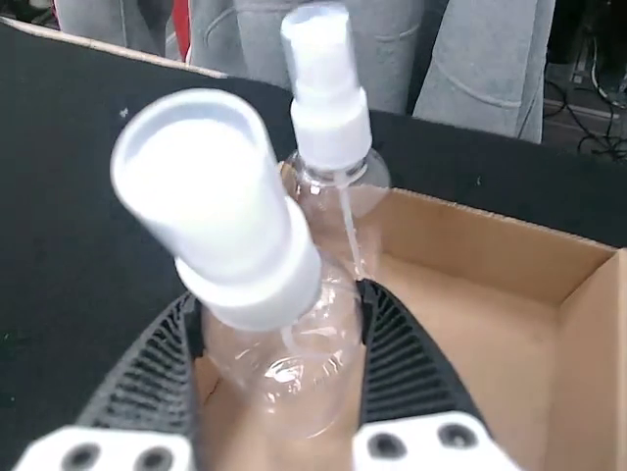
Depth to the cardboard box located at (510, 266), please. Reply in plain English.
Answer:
Roughly 0.209 meters from the viewpoint.
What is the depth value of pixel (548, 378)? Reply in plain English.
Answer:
Estimated at 0.199 meters.
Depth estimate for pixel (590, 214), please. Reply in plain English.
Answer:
Around 0.242 meters.
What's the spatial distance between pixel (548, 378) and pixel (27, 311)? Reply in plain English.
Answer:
They're about 0.263 meters apart.
